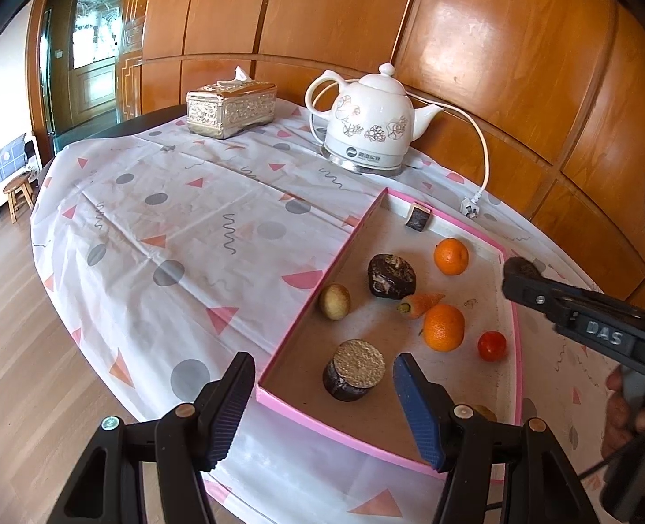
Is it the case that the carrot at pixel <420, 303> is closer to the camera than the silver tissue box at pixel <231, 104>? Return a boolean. True
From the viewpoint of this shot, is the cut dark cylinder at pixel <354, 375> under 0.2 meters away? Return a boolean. True
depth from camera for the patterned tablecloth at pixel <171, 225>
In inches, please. The depth is 10.2 inches.
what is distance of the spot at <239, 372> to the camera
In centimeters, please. It's about 9.4 centimeters away.
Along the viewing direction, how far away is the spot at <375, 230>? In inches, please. It's 12.2 inches away.
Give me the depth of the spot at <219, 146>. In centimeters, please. Estimated at 42.5 centimeters.
